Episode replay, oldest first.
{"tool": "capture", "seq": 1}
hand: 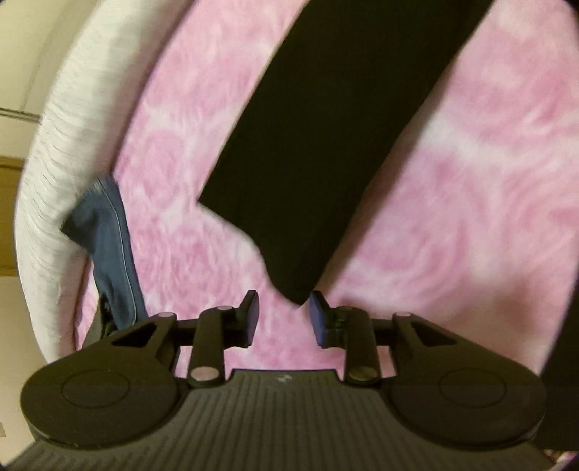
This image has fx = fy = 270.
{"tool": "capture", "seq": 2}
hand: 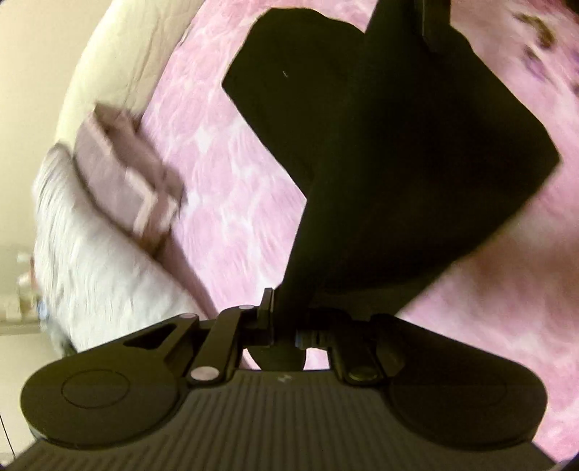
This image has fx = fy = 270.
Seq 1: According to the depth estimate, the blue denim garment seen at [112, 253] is 38.7 cm from the camera.
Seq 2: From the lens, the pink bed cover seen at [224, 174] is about 48.7 cm away.
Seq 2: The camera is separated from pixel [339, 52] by 32.2 cm.
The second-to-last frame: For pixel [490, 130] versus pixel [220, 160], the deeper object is pixel [220, 160].
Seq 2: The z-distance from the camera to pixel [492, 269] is 23.4 cm.
